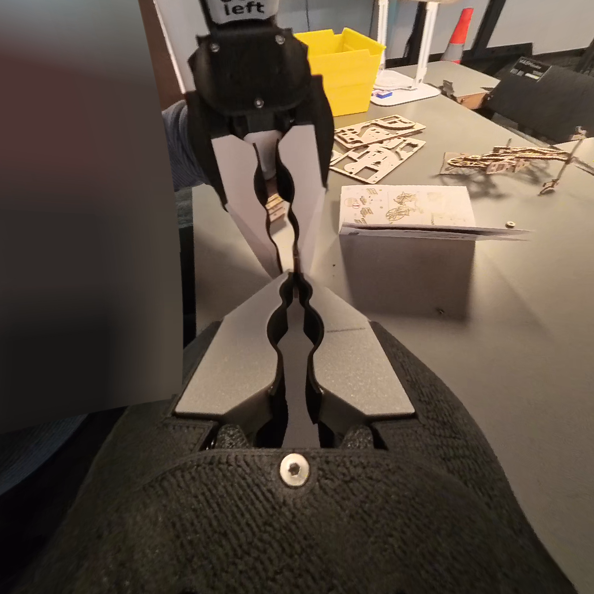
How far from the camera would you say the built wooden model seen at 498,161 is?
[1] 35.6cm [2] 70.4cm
1
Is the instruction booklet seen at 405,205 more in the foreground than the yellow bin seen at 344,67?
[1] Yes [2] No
1
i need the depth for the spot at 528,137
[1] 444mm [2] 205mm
1
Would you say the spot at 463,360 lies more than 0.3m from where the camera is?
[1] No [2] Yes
1
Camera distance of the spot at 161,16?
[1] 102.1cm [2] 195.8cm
2
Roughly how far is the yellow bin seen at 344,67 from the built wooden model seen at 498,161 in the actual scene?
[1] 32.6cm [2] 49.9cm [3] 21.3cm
1
